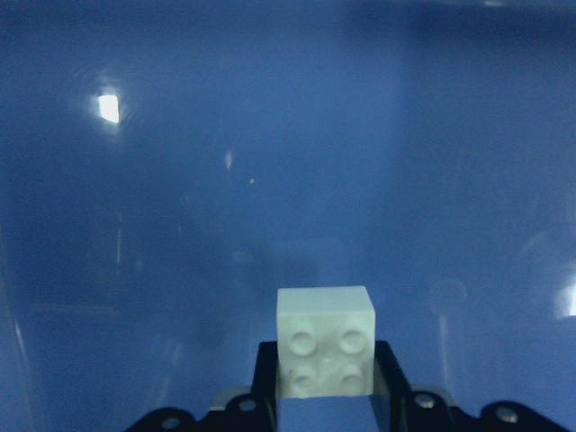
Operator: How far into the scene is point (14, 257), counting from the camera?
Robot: 162 mm.
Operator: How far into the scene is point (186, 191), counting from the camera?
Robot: 160 mm.
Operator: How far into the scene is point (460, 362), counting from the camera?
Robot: 190 mm.
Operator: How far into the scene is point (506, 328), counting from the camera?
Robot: 187 mm.
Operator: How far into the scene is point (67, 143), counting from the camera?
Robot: 152 mm.
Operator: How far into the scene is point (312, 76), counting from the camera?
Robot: 151 mm.
